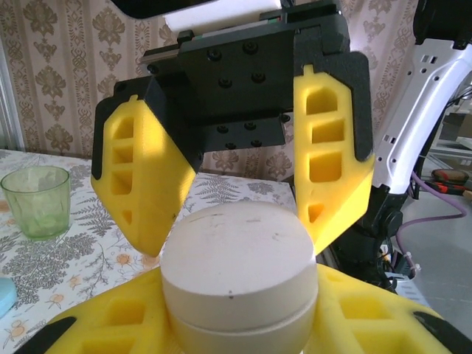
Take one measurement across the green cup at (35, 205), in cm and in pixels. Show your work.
Real size ≈ 11.1 cm
Edge pixels: (35, 166), (35, 239)
Apparent size = 239 - 166 = 73 px
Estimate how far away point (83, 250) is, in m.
0.42
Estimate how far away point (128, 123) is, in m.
0.12
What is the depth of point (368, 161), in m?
0.09
